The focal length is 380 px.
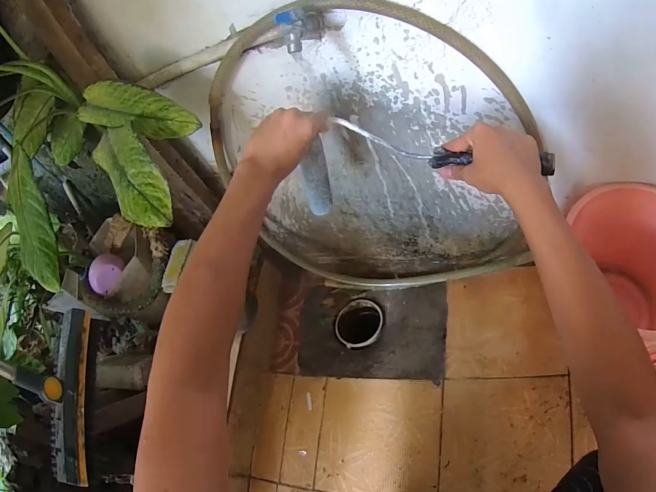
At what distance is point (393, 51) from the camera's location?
0.435 meters

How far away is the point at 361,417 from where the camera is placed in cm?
70.9

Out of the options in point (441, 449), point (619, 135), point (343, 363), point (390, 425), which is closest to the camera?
point (619, 135)

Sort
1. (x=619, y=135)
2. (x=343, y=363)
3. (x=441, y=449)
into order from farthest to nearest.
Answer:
(x=343, y=363), (x=441, y=449), (x=619, y=135)

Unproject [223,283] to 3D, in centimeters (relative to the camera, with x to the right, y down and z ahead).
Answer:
(-8.7, 2.9, 30.1)

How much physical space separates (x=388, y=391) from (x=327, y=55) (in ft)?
2.029

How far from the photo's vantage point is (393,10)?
0.366m

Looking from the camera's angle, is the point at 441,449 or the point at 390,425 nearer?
the point at 441,449

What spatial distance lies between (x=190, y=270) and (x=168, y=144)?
16.40 inches

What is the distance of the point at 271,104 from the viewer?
55.8 cm

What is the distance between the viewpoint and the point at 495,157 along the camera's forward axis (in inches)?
13.30

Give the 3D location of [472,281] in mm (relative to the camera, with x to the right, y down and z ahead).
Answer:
(310, 76, 770)

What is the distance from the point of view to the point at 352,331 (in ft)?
2.852

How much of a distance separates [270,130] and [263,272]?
0.534 metres

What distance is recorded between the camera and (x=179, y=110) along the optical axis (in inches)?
18.40

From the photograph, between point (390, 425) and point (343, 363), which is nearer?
point (390, 425)

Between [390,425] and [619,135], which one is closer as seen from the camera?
[619,135]

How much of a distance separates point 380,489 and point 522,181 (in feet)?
1.998

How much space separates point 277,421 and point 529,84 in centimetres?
79.5

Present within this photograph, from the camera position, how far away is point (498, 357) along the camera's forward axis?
0.658 m

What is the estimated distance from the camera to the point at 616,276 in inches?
24.57

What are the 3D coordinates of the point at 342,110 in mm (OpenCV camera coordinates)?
(15, -200, 534)

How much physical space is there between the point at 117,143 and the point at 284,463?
675mm
